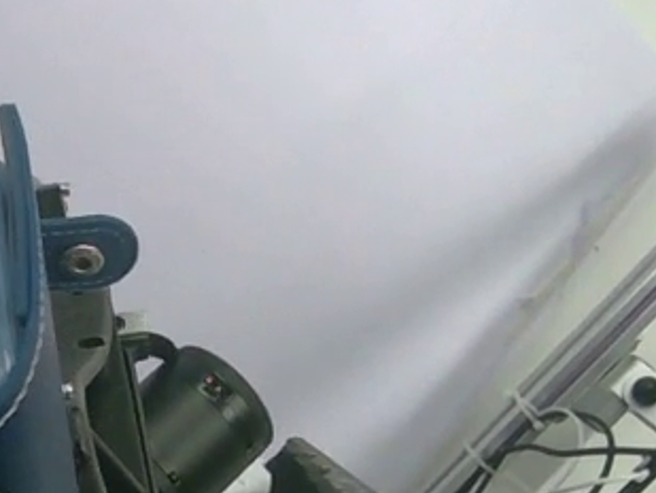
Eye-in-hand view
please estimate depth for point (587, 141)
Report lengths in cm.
89.2 centimeters, roughly.

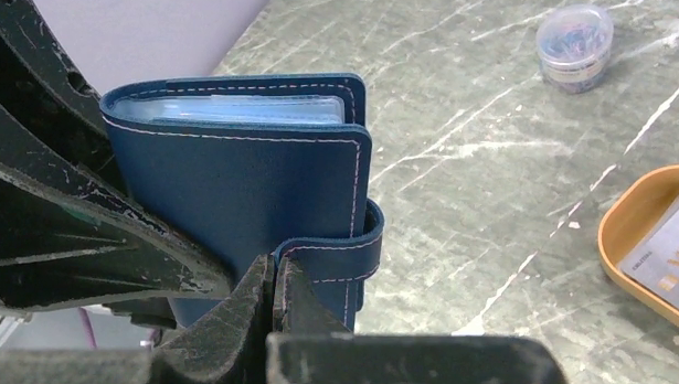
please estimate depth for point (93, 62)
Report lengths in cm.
59.9 centimeters, roughly.

